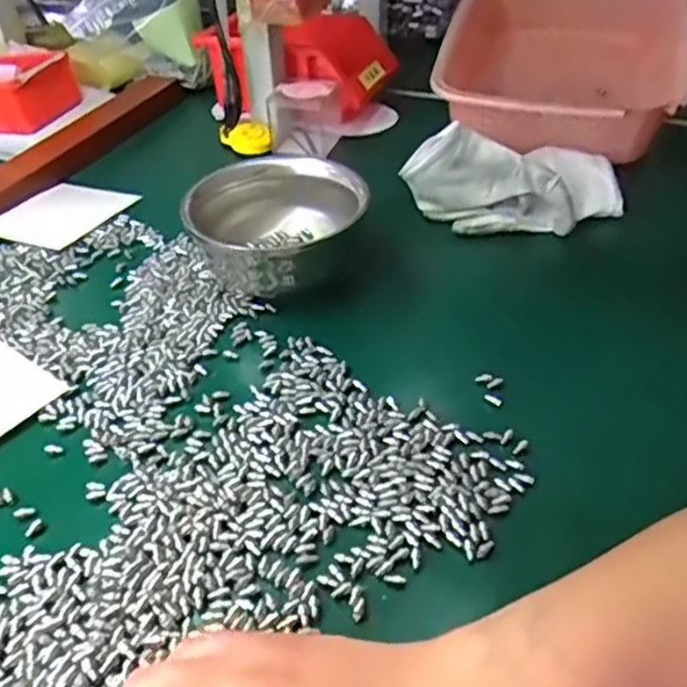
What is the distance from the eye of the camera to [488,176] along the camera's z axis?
0.537 metres

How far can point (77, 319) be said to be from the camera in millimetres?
481

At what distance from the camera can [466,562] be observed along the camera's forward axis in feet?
1.073

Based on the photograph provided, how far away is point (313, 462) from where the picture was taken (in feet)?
1.230

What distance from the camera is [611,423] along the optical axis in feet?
1.870

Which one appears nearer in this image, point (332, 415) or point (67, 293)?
point (332, 415)

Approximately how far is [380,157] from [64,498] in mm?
401

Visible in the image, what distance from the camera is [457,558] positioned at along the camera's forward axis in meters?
0.329

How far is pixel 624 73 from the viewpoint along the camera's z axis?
799mm

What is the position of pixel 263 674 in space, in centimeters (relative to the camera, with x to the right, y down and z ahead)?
(-2.6, 10.9, 22.6)

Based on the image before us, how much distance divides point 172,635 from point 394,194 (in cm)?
38.7

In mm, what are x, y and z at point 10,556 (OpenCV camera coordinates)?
(-163, 104, 336)

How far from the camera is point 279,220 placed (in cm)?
51.7

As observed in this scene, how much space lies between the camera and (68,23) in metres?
0.752

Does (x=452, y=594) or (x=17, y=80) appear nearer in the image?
(x=452, y=594)

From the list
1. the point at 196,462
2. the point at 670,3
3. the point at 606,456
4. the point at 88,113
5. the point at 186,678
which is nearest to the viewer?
the point at 186,678

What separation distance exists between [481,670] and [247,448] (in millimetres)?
189

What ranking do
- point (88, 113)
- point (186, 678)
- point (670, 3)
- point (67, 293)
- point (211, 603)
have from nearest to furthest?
point (186, 678) < point (211, 603) < point (67, 293) < point (670, 3) < point (88, 113)

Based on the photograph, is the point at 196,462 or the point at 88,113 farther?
the point at 88,113

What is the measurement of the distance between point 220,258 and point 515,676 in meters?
0.308

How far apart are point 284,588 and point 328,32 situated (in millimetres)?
607

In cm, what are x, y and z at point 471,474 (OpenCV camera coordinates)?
(6.8, 6.9, 36.3)

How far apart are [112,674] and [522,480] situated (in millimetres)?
213
